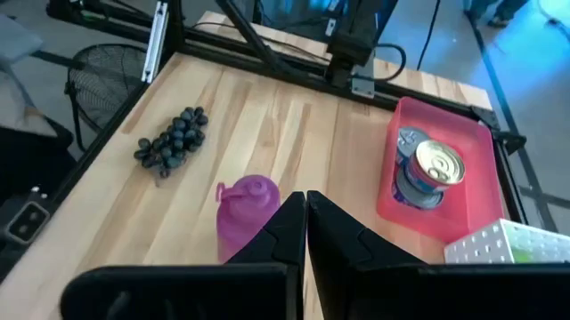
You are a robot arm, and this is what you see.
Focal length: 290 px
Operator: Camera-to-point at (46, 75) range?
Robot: 156.0 cm.
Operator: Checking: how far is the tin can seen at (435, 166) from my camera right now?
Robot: 46.5 cm.
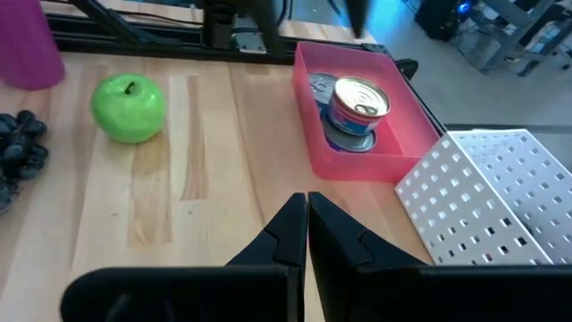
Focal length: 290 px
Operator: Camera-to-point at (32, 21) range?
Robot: 33.2 cm.
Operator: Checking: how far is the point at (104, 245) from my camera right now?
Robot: 28.3 cm.
